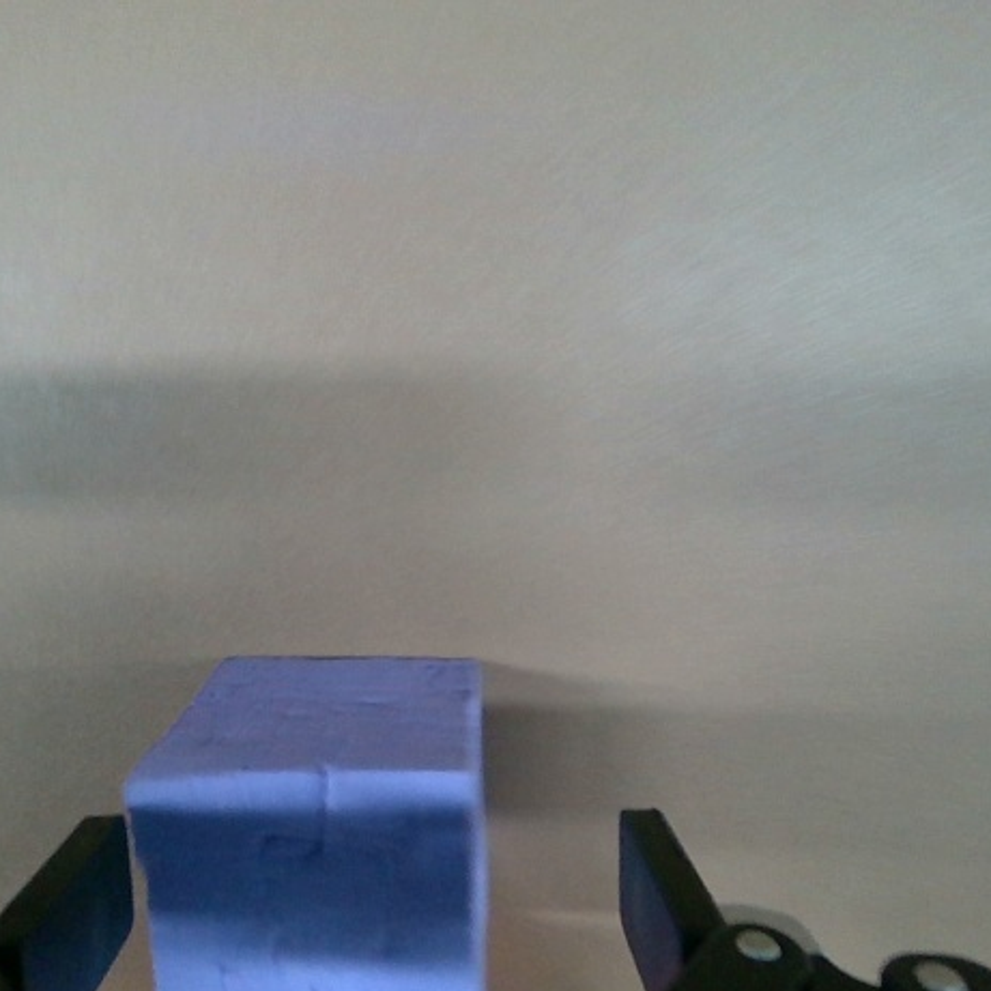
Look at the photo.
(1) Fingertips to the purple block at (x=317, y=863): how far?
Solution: Close to 30 mm.
